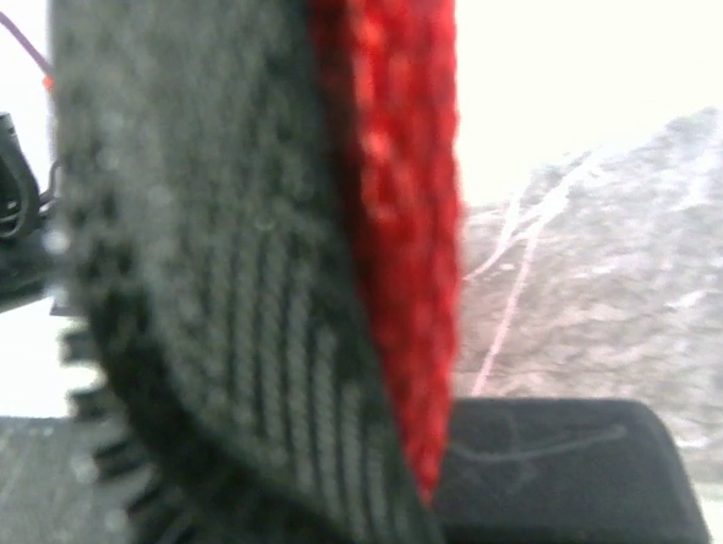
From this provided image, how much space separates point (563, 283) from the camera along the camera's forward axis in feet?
0.959

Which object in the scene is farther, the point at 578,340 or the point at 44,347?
the point at 44,347

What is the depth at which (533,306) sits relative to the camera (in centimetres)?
29.8

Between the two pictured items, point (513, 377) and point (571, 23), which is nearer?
point (513, 377)

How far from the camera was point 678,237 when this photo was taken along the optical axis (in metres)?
0.265

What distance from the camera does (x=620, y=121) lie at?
311 millimetres

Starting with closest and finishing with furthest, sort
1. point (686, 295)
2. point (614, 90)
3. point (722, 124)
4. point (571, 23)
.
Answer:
1. point (686, 295)
2. point (722, 124)
3. point (614, 90)
4. point (571, 23)

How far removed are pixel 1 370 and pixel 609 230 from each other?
2.652 feet

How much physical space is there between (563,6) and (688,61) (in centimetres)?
11.9

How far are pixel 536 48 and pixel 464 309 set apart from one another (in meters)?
0.220

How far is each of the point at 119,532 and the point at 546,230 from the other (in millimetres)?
316

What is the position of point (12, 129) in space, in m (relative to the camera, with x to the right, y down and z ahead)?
(-0.201, -0.082, 0.280)

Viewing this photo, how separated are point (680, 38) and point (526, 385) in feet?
0.817

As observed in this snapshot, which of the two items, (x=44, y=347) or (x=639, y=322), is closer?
(x=639, y=322)

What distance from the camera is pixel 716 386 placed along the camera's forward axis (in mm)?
229

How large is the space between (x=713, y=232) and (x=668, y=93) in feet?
0.337

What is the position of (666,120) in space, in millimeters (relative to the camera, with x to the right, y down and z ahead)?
(190, -94, 294)

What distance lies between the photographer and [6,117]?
0.277 meters

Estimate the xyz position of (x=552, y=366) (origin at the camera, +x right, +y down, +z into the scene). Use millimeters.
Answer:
(112, 56, 278)

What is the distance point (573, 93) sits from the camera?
13.45 inches

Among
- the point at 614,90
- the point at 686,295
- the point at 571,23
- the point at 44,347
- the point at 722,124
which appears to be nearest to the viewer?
the point at 686,295

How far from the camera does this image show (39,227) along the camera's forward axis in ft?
0.993

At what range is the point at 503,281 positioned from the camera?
0.317 m
